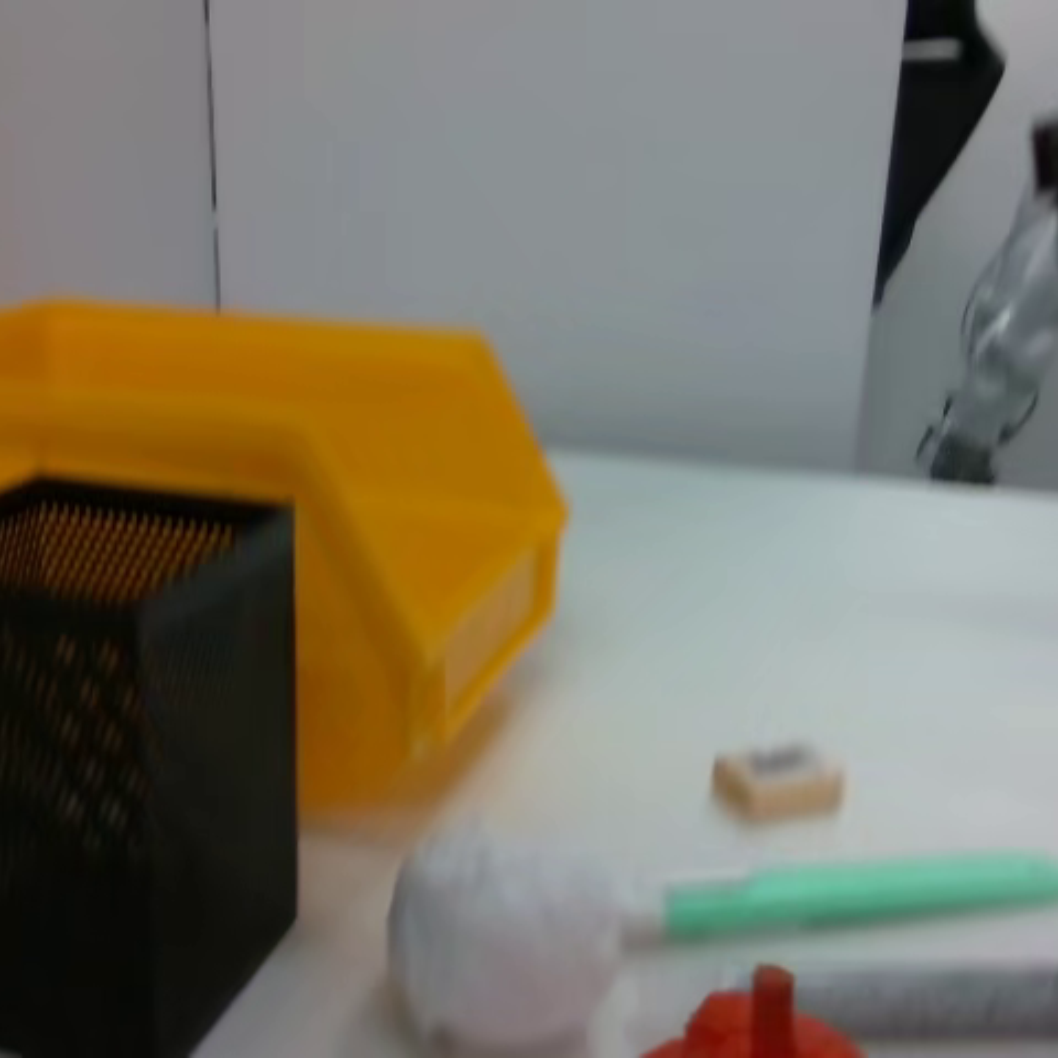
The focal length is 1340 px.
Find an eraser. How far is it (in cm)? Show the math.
Location: (765, 783)
Opposite edges: (716, 793), (840, 774)
Span in pixels = sqrt((840 - 716)**2 + (793 - 774)**2) = 125 px
Actual span ~ 3.7 cm
Distance from the camera = focal length * actual span / span in pixels = 1340 * 3.7 / 125 = 39.7 cm
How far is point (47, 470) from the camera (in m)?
0.39
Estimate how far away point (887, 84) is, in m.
0.76
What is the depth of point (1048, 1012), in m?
0.30
